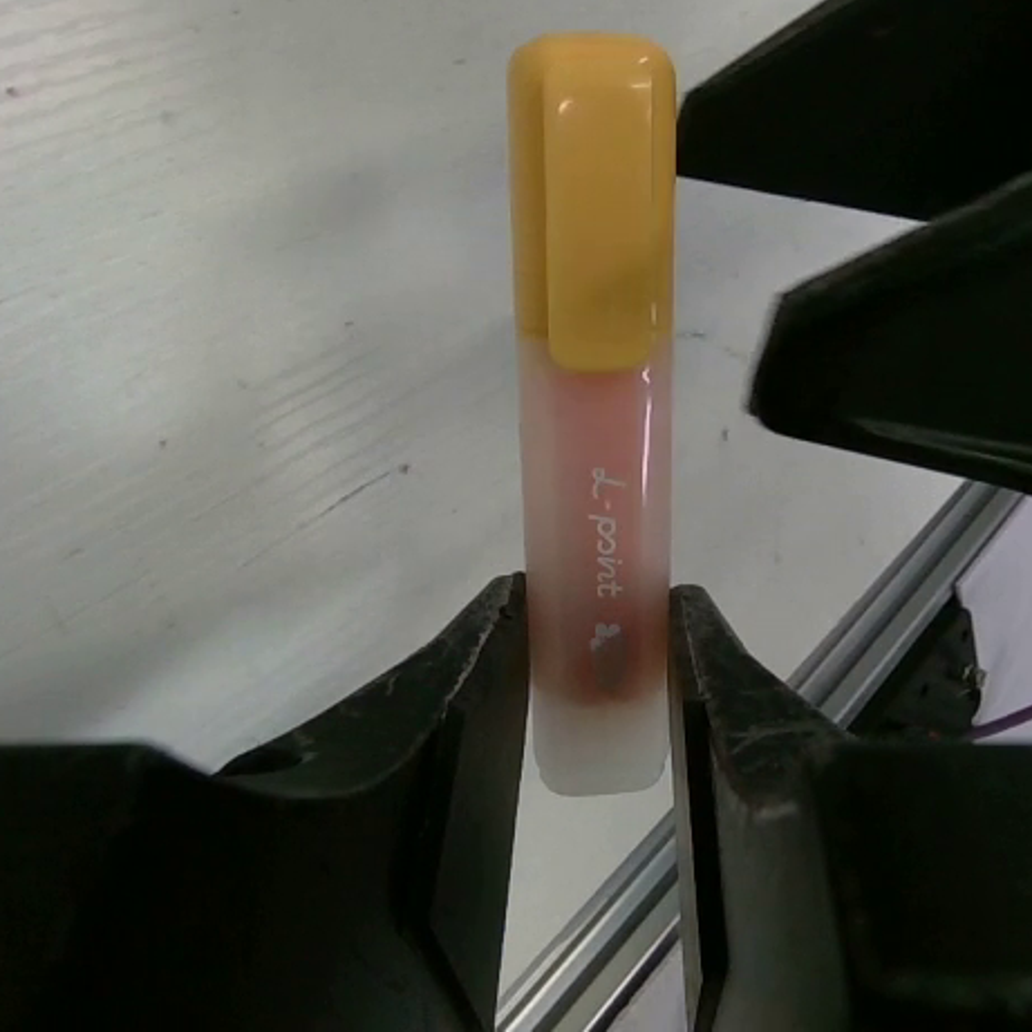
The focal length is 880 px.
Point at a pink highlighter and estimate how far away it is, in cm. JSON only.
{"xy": [592, 97], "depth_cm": 11.5}
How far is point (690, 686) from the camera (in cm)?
9.8
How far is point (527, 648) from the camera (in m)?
0.140
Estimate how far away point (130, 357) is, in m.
0.160
